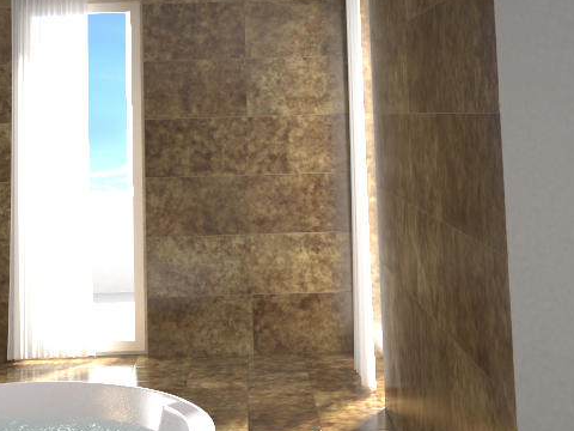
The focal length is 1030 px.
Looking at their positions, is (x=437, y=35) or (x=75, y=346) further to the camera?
(x=75, y=346)

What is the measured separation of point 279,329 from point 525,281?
156 inches

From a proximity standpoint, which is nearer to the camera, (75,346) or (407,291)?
(407,291)

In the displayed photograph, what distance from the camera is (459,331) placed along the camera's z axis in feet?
10.9

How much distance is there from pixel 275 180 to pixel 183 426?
2244 millimetres

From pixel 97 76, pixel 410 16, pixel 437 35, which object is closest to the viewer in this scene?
pixel 437 35

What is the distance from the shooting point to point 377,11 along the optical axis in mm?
4852

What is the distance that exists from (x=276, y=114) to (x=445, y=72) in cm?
317

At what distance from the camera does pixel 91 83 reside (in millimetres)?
21900

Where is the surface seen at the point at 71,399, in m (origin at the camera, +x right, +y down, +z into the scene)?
(-1.01, 0.83, 5.09)

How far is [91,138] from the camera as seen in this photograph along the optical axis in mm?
22005

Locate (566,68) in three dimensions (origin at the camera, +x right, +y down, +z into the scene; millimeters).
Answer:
(705, -368, 2611)

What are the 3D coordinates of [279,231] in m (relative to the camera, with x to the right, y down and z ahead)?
(-0.05, 0.09, 6.47)

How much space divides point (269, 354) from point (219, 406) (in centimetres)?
156

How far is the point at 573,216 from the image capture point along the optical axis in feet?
8.68

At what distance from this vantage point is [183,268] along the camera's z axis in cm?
647

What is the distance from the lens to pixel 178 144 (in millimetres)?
6396

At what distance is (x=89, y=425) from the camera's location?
491 cm

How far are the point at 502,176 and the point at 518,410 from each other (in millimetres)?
560

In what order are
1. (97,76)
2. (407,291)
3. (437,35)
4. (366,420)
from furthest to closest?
(97,76) → (366,420) → (407,291) → (437,35)

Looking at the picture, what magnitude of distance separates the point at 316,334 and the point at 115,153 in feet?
53.9

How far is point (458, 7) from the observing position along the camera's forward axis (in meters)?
3.01
